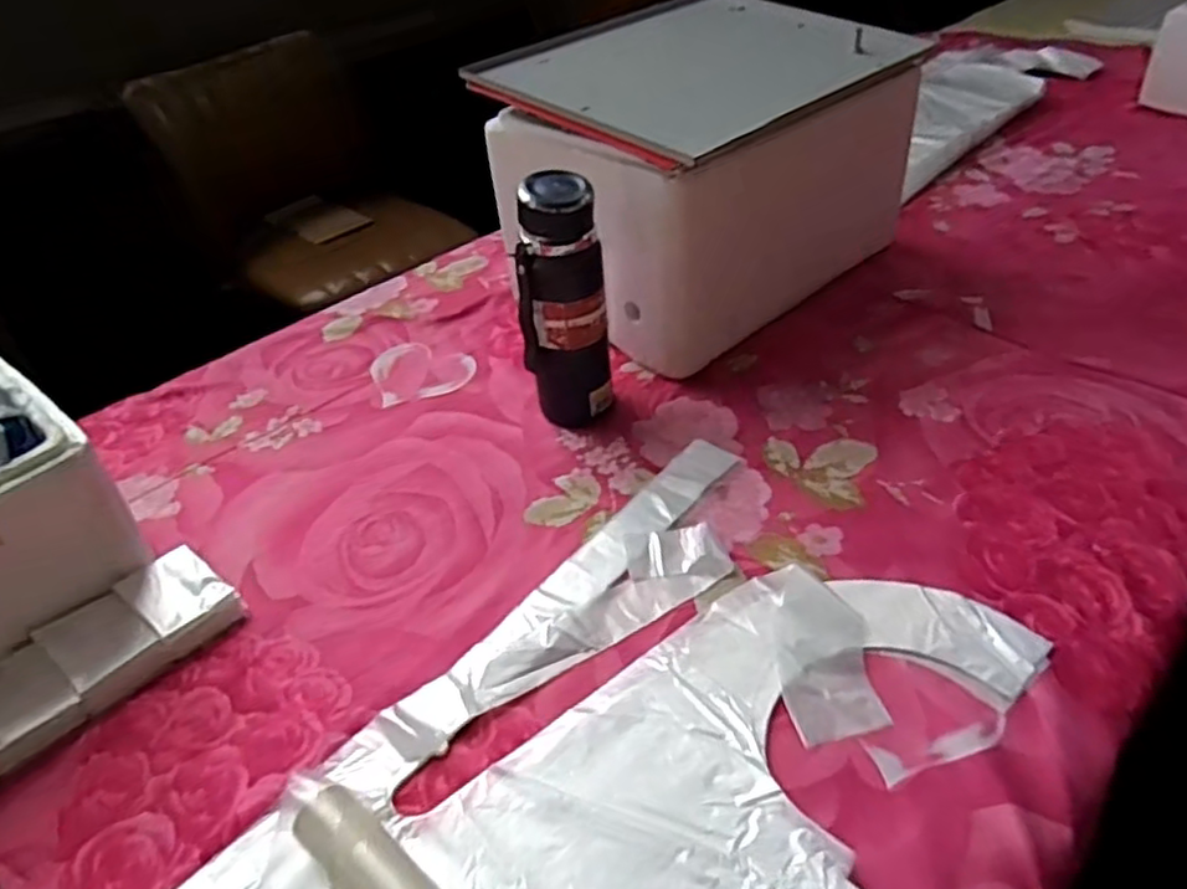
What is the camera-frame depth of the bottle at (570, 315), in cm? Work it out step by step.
Opposite edges: (550, 170), (571, 429)
Physical span across the line of sight ≈ 25.1 cm
Span in the image = √((571 − 550)² + (429 − 170)²) = 260 px
Focal length ≈ 810 px
Depth = focal length × physical span / span in the image = 810 × 25.1 / 260 = 78.2 cm
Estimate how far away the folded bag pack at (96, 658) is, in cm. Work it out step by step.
Opposite edges: (72, 612), (137, 688)
Physical span across the line of sight ≈ 7.9 cm
Span in the image = √((137 − 72)² + (688 − 612)²) = 100 px
Depth = focal length × physical span / span in the image = 810 × 7.9 / 100 = 64.0 cm
